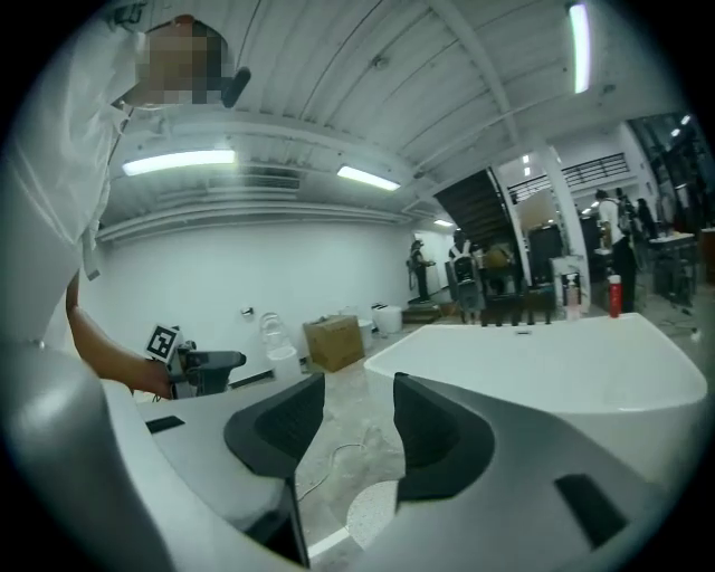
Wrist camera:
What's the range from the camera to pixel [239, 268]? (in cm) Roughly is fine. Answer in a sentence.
Pixel [239, 268] is at a depth of 225 cm.

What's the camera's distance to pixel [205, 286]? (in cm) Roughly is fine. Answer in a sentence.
Along the camera's viewing axis, pixel [205, 286] is 193 cm out.

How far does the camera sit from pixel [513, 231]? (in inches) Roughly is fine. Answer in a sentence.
Pixel [513, 231] lies at roughly 103 in from the camera.

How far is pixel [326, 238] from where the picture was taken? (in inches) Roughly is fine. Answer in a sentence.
The estimated depth of pixel [326, 238] from the camera is 126 in.

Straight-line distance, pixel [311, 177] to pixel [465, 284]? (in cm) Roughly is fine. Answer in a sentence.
A straight line from pixel [311, 177] to pixel [465, 284] would be 283 cm long.

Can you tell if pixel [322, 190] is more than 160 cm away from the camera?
yes

